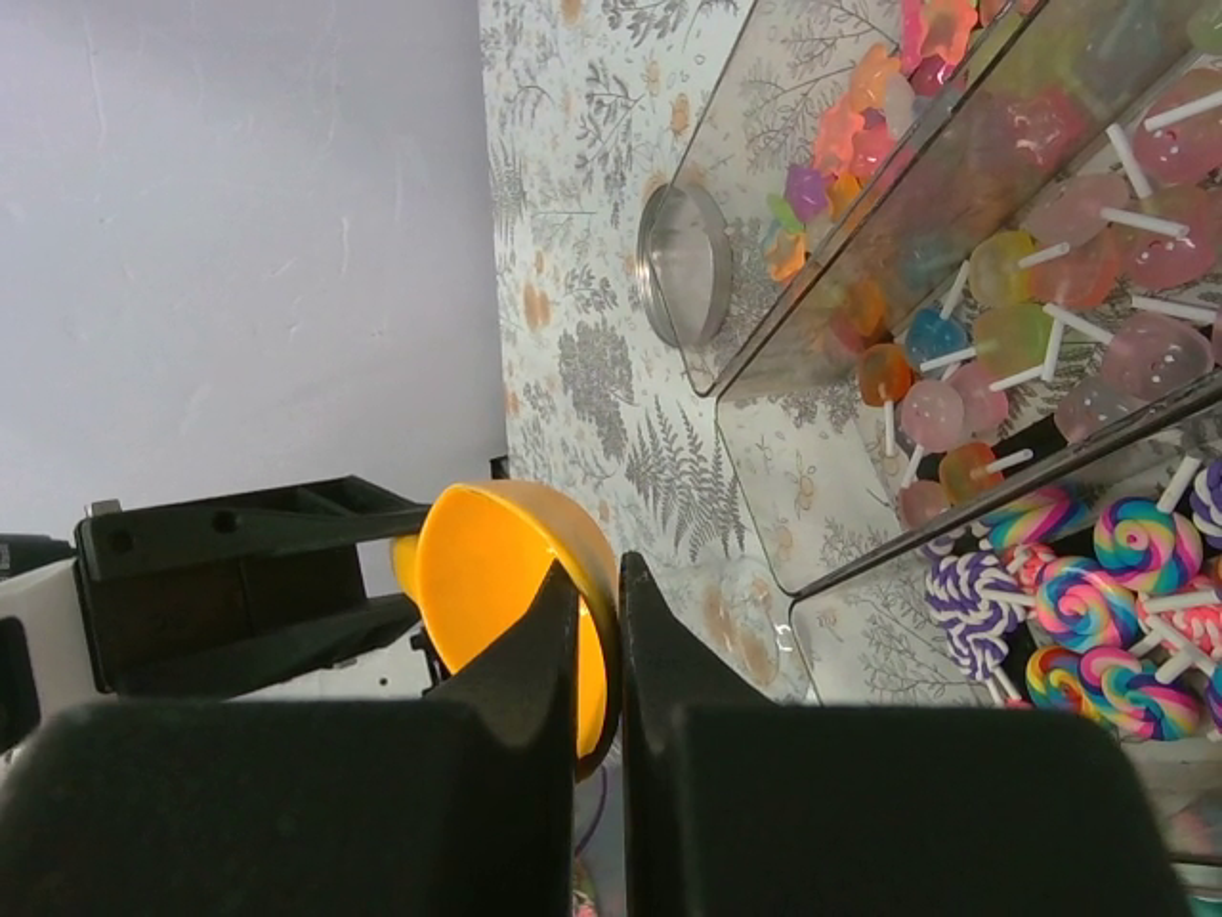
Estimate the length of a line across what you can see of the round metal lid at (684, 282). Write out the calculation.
Real span ≈ 8.7 cm
Edge pixels: (684, 184), (684, 348)
Span in pixels = 348 - 184 = 164 px
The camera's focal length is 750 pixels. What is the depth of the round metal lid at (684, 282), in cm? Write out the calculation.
Depth = focal length · real span / span in pixels = 750 · 8.7 / 164 = 39.8 cm
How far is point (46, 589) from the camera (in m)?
0.25
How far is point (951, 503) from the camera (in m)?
0.25
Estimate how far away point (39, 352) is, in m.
0.69
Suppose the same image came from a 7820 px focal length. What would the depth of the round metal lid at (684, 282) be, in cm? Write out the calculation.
Depth = focal length · real span / span in pixels = 7820 · 8.7 / 164 = 414.8 cm
